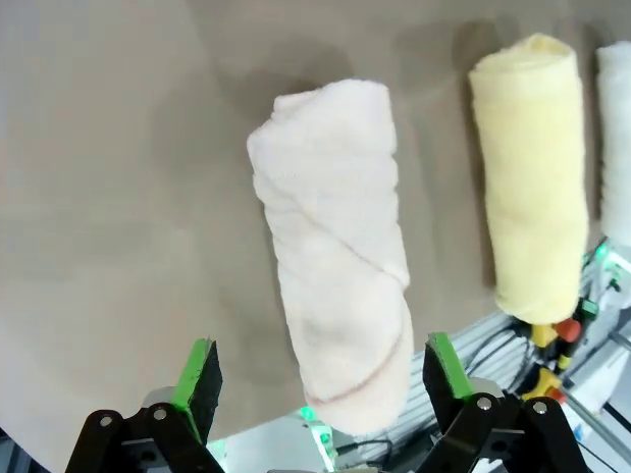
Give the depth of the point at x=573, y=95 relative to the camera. 18.6 cm
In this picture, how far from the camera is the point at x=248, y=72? 19.2 cm
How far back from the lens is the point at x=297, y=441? 45.0 cm
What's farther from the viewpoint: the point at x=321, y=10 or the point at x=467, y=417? the point at x=321, y=10
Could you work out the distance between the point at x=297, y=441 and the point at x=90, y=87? 47.1 cm
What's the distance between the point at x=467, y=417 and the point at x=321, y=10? 21.3 cm
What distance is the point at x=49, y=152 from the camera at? 16.9 cm
